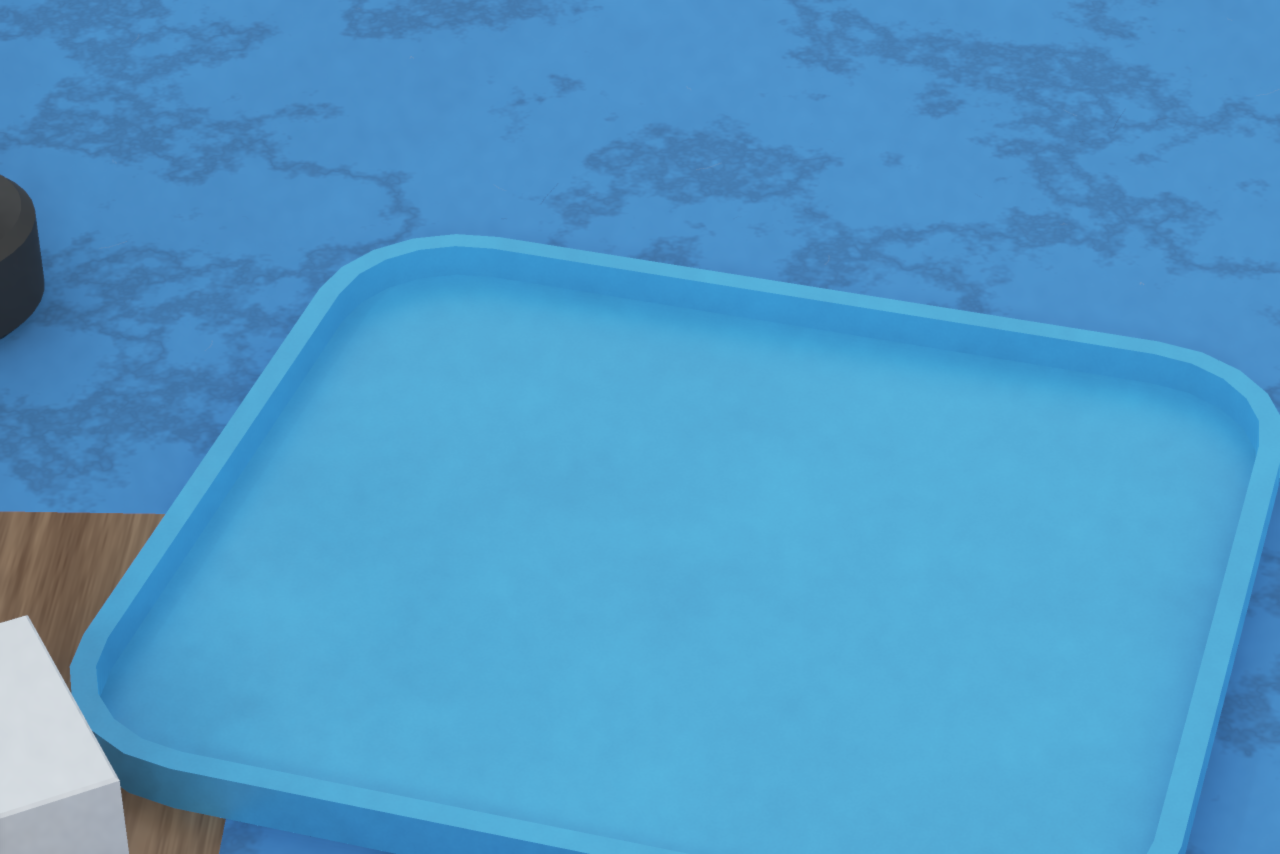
In camera coordinates, the tray seen at x=691, y=572 has a depth of 996 mm.
From the viewpoint of this photo, the spot at x=761, y=570 is 996 mm away.
In this image, the depth of the spot at x=693, y=771 is roughly 926 mm.
